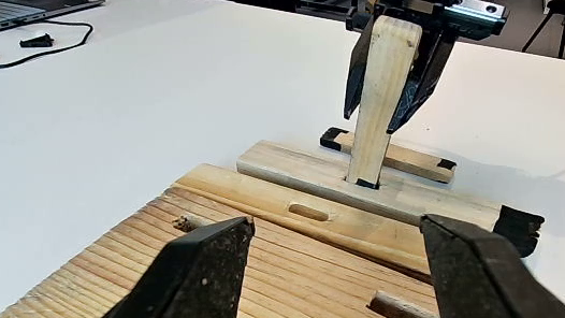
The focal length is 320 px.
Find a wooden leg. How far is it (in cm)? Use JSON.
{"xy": [395, 38], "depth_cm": 18.3}
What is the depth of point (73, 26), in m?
0.579
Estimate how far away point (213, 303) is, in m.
0.073
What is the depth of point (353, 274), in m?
0.190
